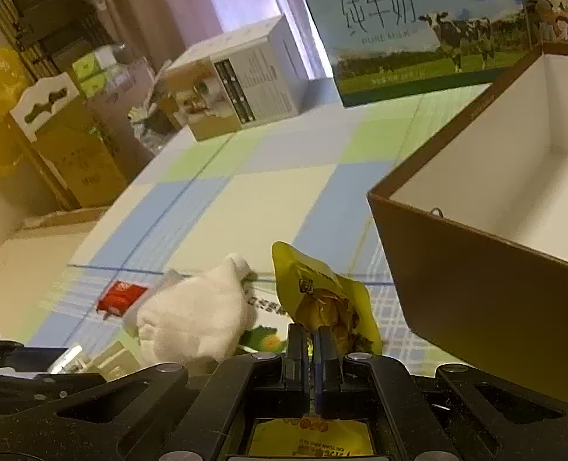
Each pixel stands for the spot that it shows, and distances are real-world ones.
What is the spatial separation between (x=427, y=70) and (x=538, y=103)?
0.768 feet

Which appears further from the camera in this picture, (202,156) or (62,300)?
(202,156)

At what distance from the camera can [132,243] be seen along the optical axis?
21.10 inches

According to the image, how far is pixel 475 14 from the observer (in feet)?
1.509

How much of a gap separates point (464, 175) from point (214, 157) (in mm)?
428

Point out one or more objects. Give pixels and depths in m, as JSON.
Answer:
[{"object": "yellow snack pouch", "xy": [320, 300], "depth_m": 0.135}, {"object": "open brown box", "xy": [483, 282], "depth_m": 0.189}]

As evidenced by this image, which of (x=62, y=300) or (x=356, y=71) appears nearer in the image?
(x=62, y=300)

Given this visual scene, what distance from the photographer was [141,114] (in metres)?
1.229

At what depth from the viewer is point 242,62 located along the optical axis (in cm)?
59.6

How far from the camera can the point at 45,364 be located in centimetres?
28.0

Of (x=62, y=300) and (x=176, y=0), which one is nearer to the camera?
(x=62, y=300)

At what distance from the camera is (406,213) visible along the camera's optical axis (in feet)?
0.679

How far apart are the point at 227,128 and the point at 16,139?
1.156 m

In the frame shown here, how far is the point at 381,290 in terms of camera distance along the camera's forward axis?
33.2 centimetres

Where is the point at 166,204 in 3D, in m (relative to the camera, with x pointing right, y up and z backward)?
(-0.159, 0.035, -0.580)

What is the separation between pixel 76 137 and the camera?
3.999 ft

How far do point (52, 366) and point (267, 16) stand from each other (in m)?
1.541

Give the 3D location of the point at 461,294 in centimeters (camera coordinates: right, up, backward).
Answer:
(9.1, -3.3, -21.1)
